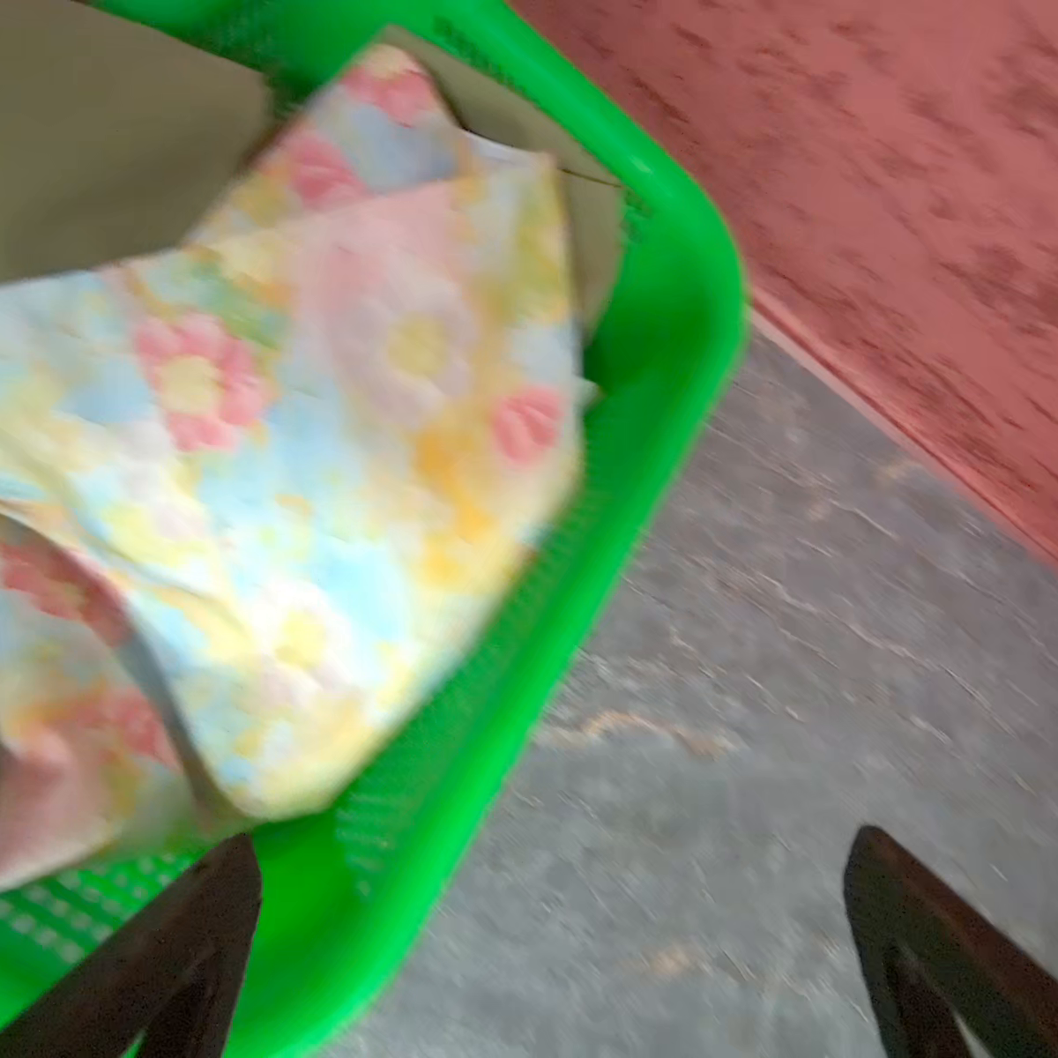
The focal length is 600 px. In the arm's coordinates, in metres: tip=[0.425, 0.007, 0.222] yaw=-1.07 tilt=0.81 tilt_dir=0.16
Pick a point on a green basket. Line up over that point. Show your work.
Green basket: at (681, 302)
Going straight down, the gripper lands at: (435, 788)
Error right in the image ~ 0.114 m
Error up in the image ~ 0.202 m
Image right, in the arm's axes = (cos(yaw), sin(yaw)) = (cos(-1.07), sin(-1.07)) = (0.480, -0.877)
Image up, in the arm's axes = (-sin(yaw), cos(yaw)) = (0.877, 0.480)
Move = error right * image right + error up * image up = 0.114 * (0.480, -0.877) + 0.202 * (0.877, 0.480) = (0.232, -0.003) m
New position = tip + move = (0.425, 0.007) + (0.232, -0.003) = (0.657, 0.004) m
Length of the move = sqrt(0.232**2 + (-0.003)**2) = 0.232 m
Lined up before moving (within 0.02 m)? 0.232 >= 0.02, so no
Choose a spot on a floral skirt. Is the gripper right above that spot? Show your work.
Floral skirt: at (260, 459)
Going straight down, the gripper lands at: (435, 788)
Error right in the image ~ -0.064 m
Error up in the image ~ 0.104 m
Image right, in the arm's axes = (cos(yaw), sin(yaw)) = (cos(-1.07), sin(-1.07)) = (0.480, -0.877)
Image up, in the arm's axes = (-sin(yaw), cos(yaw)) = (0.877, 0.480)
Move = error right * image right + error up * image up = -0.064 * (0.480, -0.877) + 0.104 * (0.877, 0.480) = (0.060, 0.106) m
New position = tip + move = (0.425, 0.007) + (0.060, 0.106) = (0.485, 0.113) m
Length of the move = sqrt(0.060**2 + 0.106**2) = 0.122 m
Lined up (within 0.02 m)? 0.122 >= 0.02, so no
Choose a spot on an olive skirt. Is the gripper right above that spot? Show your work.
Olive skirt: at (13, 137)
Going straight down, the gripper lands at: (435, 788)
Error right in the image ~ -0.135 m
Error up in the image ~ 0.173 m
Image right, in the arm's axes = (cos(yaw), sin(yaw)) = (cos(-1.07), sin(-1.07)) = (0.480, -0.877)
Image up, in the arm's axes = (-sin(yaw), cos(yaw)) = (0.877, 0.480)
Move = error right * image right + error up * image up = -0.135 * (0.480, -0.877) + 0.173 * (0.877, 0.480) = (0.087, 0.201) m
New position = tip + move = (0.425, 0.007) + (0.087, 0.201) = (0.512, 0.208) m
Length of the move = sqrt(0.087**2 + 0.201**2) = 0.219 m
Lined up (within 0.02 m)? 0.219 >= 0.02, so no
